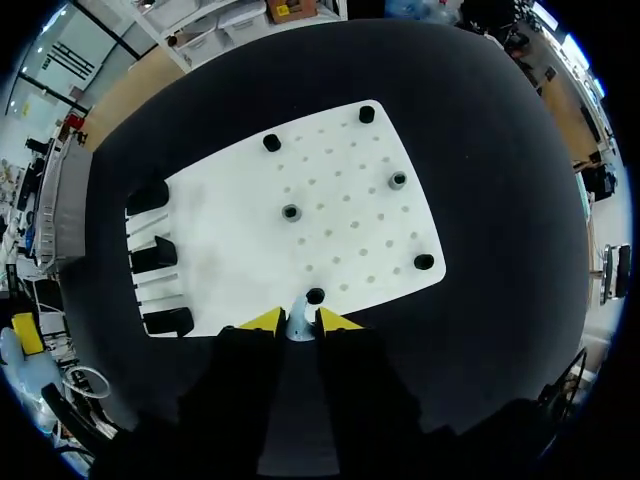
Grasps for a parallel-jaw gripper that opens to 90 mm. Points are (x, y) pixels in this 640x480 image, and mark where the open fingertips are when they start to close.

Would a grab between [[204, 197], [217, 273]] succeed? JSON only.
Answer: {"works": false, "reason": "misses"}

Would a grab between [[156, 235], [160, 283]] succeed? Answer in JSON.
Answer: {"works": true}

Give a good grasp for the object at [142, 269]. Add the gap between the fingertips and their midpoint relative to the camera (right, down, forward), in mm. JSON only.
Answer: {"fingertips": [[151, 226], [166, 292]], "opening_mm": 67, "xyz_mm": [-143, 24, 164]}

